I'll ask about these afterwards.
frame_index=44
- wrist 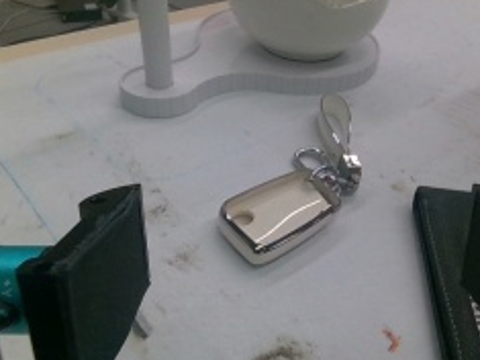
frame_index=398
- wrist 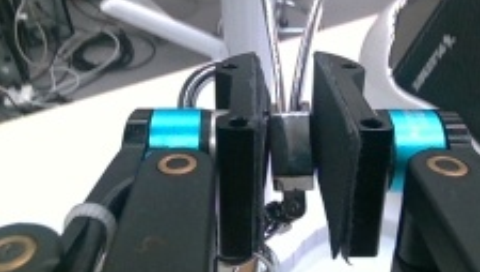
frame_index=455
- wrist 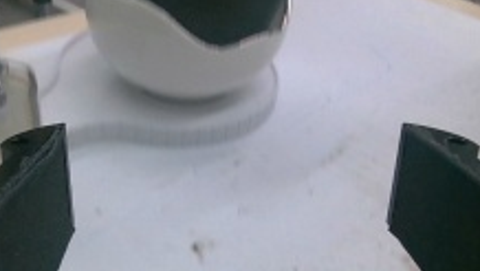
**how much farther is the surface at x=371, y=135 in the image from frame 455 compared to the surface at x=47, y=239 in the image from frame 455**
277 mm

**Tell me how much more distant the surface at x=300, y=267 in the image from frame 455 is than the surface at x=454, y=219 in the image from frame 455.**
163 mm

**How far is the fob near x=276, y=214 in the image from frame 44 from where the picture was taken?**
240 mm

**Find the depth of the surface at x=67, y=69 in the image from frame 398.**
1478 mm

